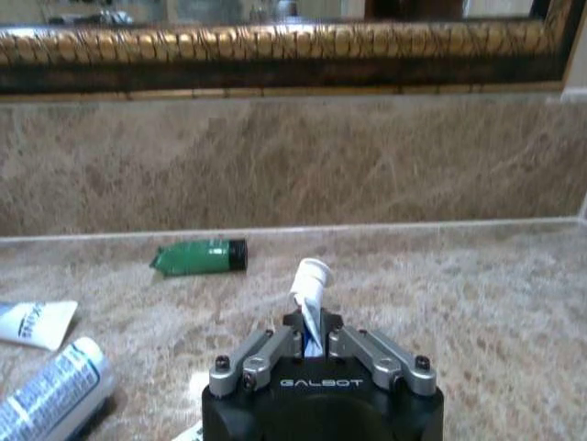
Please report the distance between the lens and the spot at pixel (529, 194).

Approximately 0.379 meters.

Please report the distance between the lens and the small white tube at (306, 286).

Approximately 0.219 meters.

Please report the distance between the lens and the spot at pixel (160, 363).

Approximately 0.241 meters.

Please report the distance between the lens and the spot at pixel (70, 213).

Approximately 0.365 meters.

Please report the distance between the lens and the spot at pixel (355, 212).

Approximately 0.379 meters.

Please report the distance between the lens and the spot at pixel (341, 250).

Approximately 0.351 meters.

